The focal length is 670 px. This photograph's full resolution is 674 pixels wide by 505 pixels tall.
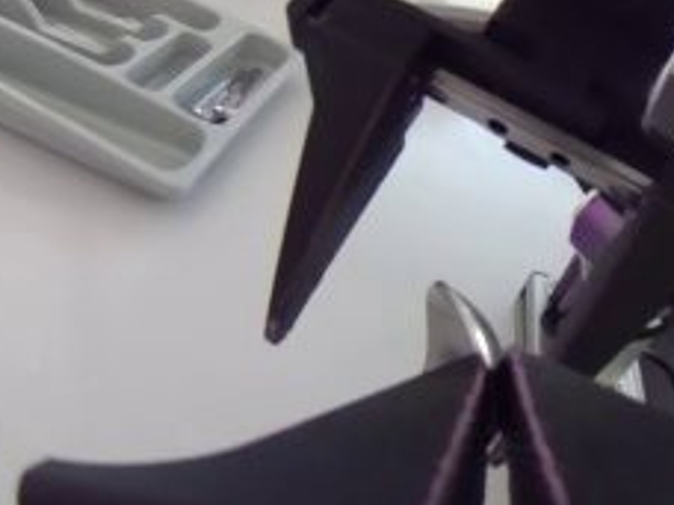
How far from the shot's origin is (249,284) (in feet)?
1.599

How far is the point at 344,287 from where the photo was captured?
1.667 ft

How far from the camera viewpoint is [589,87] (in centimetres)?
16.1

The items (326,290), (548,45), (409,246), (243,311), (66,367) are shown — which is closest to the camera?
(548,45)

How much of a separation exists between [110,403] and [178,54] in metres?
0.390

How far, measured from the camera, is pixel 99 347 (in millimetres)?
414

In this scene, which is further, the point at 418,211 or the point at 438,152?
the point at 438,152

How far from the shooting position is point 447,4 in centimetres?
104.8

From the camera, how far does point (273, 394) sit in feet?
1.393

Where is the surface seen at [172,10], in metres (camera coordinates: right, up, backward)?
(-0.194, 0.263, -0.707)

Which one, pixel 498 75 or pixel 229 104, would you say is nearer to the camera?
pixel 498 75

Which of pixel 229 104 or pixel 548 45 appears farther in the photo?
pixel 229 104

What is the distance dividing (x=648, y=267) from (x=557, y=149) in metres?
0.044

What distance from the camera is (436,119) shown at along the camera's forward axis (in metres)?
0.736

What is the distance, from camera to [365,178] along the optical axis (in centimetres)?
18.0

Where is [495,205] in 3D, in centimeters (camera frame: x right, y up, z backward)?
(15.4, 4.6, -64.0)

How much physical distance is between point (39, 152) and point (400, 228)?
1.056 ft

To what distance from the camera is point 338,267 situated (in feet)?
1.720

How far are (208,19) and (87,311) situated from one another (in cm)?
39.4

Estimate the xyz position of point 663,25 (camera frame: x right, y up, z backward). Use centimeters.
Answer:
(7.5, 5.3, -13.6)

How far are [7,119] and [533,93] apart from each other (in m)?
0.498

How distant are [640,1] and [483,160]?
57.2 cm

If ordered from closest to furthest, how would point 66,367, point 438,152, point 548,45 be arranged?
point 548,45 → point 66,367 → point 438,152
